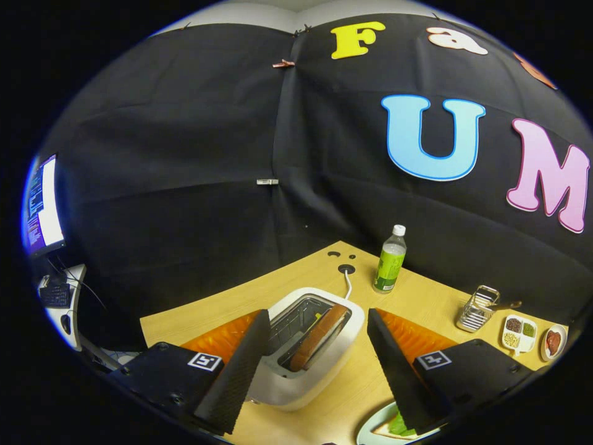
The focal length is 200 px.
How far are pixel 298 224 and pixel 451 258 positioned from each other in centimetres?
64.7

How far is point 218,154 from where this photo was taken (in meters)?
0.68

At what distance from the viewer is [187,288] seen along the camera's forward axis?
0.71m

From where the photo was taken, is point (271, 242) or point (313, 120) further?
point (271, 242)

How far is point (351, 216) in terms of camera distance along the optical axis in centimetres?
75.4

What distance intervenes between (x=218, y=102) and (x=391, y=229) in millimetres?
841

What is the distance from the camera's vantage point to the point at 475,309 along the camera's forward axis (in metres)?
0.29

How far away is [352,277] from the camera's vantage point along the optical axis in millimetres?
578

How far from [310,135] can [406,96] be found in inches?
17.15

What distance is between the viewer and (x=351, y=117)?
2.102 ft

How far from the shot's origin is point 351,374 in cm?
25.4

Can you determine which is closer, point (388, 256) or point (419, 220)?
point (388, 256)

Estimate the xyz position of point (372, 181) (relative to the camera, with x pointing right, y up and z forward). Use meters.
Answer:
(0.258, 0.167, 0.655)

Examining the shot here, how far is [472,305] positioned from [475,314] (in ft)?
0.11

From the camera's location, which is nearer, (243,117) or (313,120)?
(243,117)

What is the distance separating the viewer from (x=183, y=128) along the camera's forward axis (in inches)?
22.22

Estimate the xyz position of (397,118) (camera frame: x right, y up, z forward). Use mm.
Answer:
(313, 398, 519)
